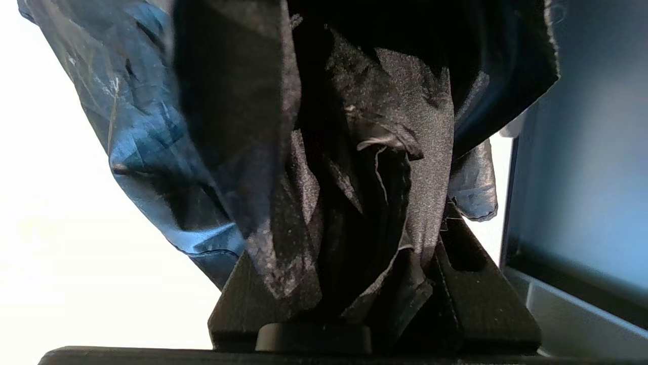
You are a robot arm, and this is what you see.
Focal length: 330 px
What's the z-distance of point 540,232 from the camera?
Roughly 0.492m
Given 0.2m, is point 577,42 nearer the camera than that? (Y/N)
N
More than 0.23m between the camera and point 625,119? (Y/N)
Y
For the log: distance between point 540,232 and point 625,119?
Roughly 0.187m
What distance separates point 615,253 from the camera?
Roughly 0.439m
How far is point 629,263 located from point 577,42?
Roughly 0.298m
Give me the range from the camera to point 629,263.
Roughly 0.434m
